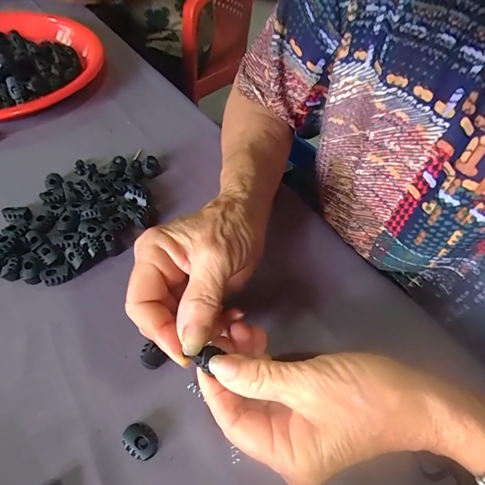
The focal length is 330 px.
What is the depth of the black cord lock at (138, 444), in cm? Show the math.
Opposite edges: (140, 422), (140, 460)
Physical size: about 2.4 cm
Size in the image = 460 - 422 = 38 px
Distance from the camera = focal length * physical size / size in the image = 330 * 2.4 / 38 = 20.8 cm
